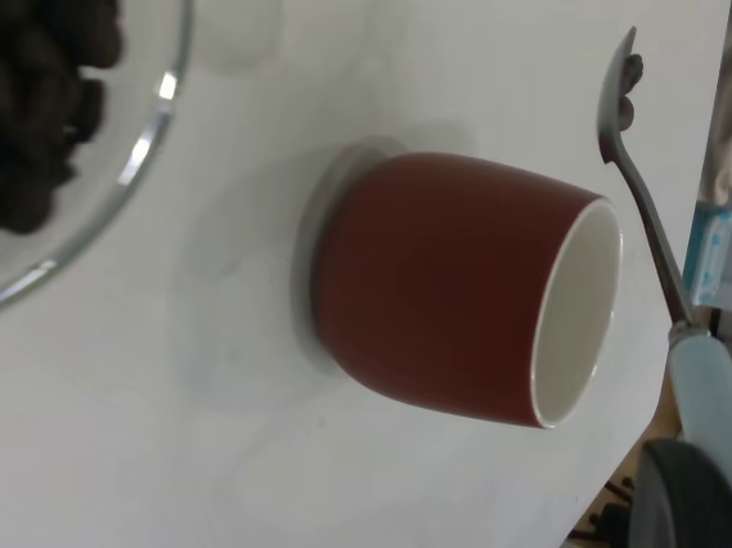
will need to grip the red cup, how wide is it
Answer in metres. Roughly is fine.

0.12

